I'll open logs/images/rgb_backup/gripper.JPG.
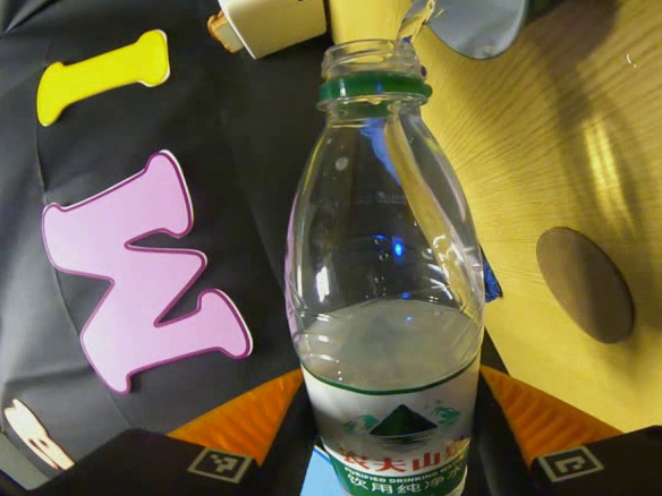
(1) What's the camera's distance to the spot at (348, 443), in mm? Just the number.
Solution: 108
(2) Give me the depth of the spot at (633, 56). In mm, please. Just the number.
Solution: 72
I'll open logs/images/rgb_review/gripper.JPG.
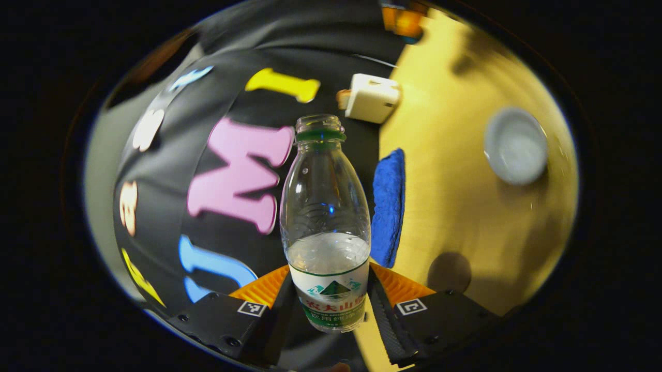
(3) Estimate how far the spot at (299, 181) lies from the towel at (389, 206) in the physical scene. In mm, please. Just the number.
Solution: 356
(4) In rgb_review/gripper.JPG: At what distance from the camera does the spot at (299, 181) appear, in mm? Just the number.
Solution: 95
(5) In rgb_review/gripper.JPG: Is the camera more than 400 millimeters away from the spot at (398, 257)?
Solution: No.
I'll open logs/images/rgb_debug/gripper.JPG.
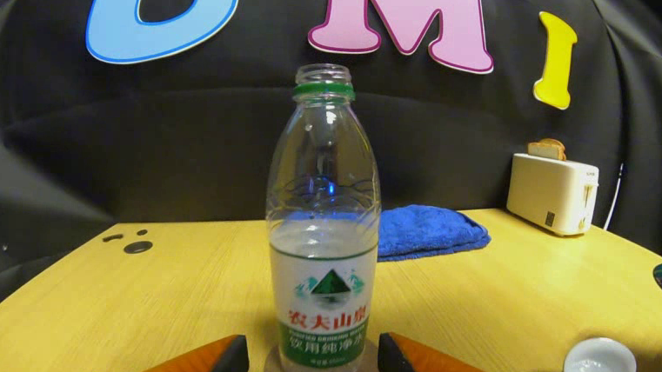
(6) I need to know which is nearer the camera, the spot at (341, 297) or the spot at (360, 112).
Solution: spot at (341, 297)
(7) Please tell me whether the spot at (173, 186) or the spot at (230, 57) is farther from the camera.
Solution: spot at (173, 186)
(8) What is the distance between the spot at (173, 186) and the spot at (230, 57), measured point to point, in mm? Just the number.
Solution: 271
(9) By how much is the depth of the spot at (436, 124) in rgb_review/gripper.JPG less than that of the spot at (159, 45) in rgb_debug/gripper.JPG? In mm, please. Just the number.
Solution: 56
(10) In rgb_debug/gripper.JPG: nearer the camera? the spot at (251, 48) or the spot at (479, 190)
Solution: spot at (251, 48)
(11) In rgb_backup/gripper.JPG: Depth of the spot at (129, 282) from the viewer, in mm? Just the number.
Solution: 478
